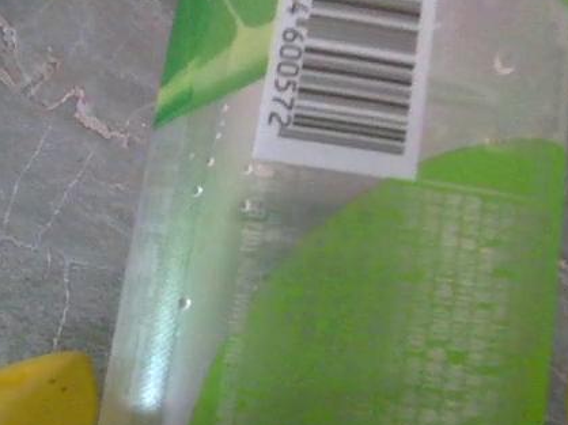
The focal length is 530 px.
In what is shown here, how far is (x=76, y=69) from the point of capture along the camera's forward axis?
0.373ft

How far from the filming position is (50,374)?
86 millimetres

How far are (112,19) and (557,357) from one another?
12.1 cm

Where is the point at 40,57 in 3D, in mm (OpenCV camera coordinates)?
(-51, -33, 114)

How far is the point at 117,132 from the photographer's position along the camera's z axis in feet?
0.371

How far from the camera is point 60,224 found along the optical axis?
4.41 inches

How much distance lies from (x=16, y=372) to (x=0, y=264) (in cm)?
3.2

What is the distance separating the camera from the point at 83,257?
112 mm

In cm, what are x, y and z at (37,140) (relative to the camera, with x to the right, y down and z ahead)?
(-5.1, -1.5, 11.3)

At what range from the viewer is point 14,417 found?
77 mm

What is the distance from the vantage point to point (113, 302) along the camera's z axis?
0.366 ft

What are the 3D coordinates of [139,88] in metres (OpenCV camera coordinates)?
(-0.030, -0.026, 0.114)

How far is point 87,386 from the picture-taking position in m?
0.097

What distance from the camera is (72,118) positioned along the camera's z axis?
0.371 ft
